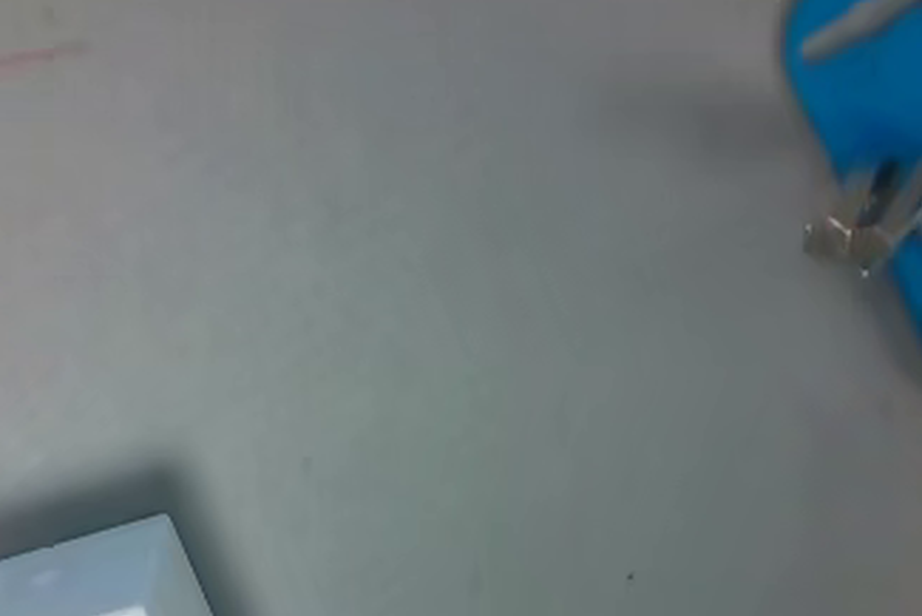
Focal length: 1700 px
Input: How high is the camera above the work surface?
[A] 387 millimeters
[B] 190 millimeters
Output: [A]
